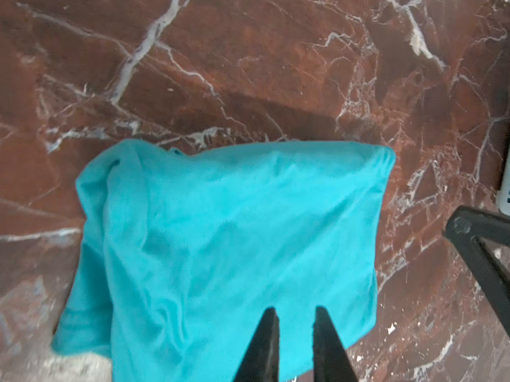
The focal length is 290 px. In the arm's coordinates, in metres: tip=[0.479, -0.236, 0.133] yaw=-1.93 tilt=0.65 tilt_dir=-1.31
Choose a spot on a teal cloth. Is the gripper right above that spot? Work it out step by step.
Teal cloth: at (224, 233)
Where the gripper would land: (211, 238)
Offset right in the picture ≈ 0.008 m
Offset up in the picture ≈ 0.001 m
Picture right, in the arm's axes = (cos(yaw), sin(yaw)) = (cos(-1.93), sin(-1.93)) = (-0.352, -0.936)
Picture up, in the arm's axes = (-sin(yaw), cos(yaw)) = (0.936, -0.352)
Move = offset right × picture right + offset up × picture up = 0.008 × (-0.352, -0.936) + 0.001 × (0.936, -0.352) = (-0.002, -0.008) m
New position = tip + move = (0.479, -0.236) + (-0.002, -0.008) = (0.477, -0.244) m
Length of the move = √((-0.002)² + (-0.008)²) = 0.008 m
Lined up (within 0.02 m)? 0.008 < 0.02, so yes
